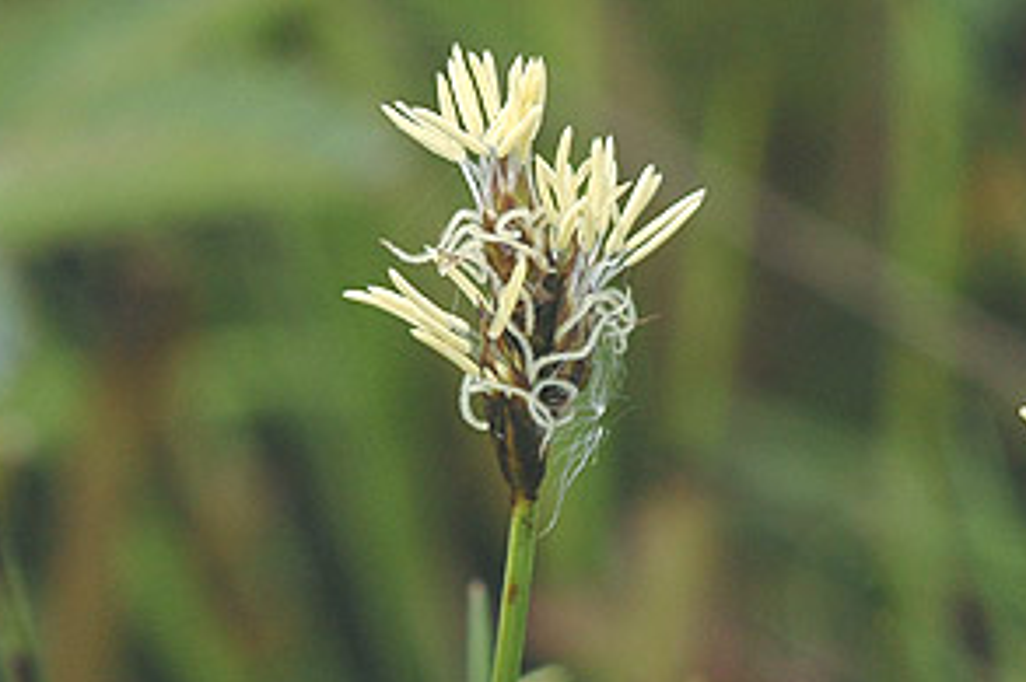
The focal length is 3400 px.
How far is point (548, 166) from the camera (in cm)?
11.3
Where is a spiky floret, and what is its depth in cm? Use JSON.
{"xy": [527, 264], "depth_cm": 11.2}
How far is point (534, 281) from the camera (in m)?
0.112
